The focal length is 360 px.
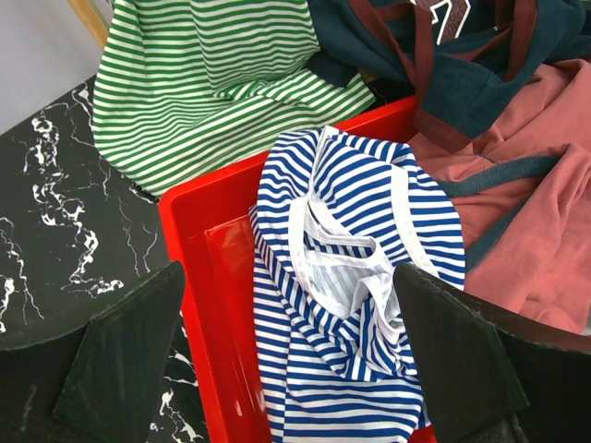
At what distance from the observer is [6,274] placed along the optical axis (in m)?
0.431

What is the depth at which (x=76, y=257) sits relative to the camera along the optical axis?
429 mm

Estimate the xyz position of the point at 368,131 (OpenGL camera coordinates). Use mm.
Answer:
(74, 96, -369)

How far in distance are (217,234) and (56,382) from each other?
0.345 meters

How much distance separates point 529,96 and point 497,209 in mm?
102

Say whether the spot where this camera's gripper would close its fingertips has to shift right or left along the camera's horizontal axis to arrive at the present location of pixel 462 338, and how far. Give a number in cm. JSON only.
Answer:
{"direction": "right", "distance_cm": 4.4}

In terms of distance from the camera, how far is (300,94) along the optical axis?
41.8cm

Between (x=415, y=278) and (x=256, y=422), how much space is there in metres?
0.257

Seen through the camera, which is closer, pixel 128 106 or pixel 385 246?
pixel 385 246

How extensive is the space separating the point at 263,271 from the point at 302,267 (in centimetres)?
7.8

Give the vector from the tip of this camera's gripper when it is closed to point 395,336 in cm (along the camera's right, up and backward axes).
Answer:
(7.1, -5.9, -10.2)

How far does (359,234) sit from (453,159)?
4.16 inches

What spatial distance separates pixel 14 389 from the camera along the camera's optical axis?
58 mm

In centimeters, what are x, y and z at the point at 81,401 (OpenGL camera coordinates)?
(-4.6, -3.7, -7.6)

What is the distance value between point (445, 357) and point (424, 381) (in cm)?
2.1

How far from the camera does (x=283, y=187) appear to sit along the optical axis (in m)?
0.301

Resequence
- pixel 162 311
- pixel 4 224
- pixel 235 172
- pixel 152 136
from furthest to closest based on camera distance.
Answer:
pixel 4 224 → pixel 152 136 → pixel 235 172 → pixel 162 311

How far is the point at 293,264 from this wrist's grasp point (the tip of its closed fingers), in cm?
13.6

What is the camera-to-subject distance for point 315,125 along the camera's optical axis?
43.5cm

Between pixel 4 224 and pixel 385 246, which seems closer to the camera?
pixel 385 246

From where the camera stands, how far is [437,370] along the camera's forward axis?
4.17 inches

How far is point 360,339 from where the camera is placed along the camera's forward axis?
0.935 feet

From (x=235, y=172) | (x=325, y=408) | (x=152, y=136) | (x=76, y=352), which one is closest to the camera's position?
(x=76, y=352)

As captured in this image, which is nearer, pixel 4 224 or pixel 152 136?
pixel 152 136

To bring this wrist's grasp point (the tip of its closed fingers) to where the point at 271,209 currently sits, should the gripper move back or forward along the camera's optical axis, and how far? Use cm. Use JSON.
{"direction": "forward", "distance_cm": 14.4}

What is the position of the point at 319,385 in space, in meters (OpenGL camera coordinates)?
(0.019, -0.132, -0.294)

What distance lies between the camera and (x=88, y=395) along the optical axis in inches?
3.06
